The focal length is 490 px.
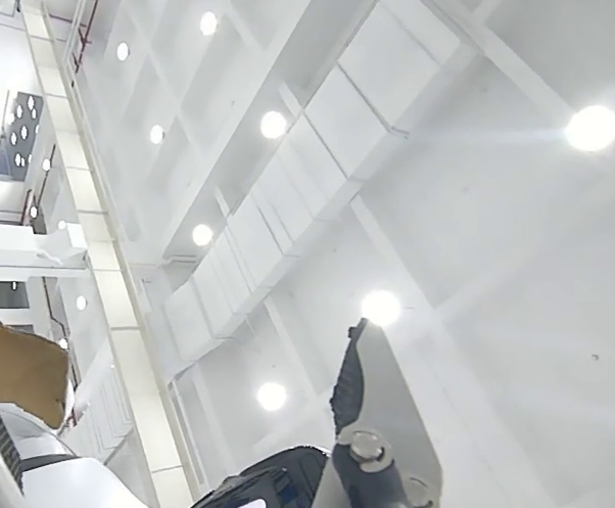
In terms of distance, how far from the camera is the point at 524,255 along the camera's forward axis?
4128 mm

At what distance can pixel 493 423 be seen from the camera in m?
4.031

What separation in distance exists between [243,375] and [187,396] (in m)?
0.968

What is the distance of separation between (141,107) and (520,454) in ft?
20.296

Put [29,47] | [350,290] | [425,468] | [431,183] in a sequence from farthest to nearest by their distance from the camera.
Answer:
[29,47], [350,290], [431,183], [425,468]

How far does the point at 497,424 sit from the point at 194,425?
12.002 feet

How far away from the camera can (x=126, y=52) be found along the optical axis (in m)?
7.255

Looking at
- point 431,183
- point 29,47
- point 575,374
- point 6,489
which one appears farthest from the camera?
point 29,47

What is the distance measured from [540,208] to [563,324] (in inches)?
34.45

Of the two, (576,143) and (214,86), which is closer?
(576,143)

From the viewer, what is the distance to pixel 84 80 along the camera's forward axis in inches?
309.63

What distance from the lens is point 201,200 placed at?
6.225 meters

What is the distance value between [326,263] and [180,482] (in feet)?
10.137

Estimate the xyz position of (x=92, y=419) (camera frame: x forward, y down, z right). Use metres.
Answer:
(6.215, 2.291, -2.963)

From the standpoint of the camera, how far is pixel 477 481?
3978 millimetres

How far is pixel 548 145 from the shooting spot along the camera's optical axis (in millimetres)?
4078

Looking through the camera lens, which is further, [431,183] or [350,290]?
[350,290]

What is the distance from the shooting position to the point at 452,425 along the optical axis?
13.855 ft

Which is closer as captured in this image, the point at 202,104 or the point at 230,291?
the point at 230,291

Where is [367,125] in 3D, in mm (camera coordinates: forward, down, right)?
(4178, -992, 446)

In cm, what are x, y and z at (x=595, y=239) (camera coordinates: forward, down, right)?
(389.4, -8.3, 199.1)

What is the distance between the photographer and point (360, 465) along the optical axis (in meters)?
0.090

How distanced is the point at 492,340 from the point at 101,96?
654.7 cm
